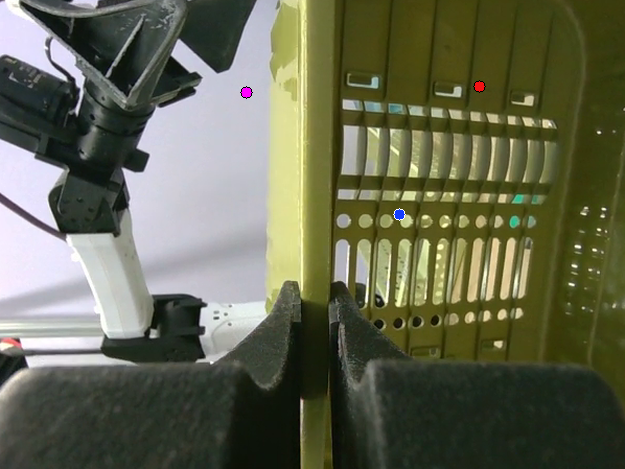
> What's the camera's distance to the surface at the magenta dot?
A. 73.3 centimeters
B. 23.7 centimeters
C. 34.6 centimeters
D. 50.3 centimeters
A
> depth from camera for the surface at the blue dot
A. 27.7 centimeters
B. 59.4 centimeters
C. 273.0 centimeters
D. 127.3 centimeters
A
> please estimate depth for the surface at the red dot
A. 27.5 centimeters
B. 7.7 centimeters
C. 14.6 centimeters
A
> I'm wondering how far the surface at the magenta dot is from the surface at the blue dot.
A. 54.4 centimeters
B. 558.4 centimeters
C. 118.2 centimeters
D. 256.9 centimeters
A
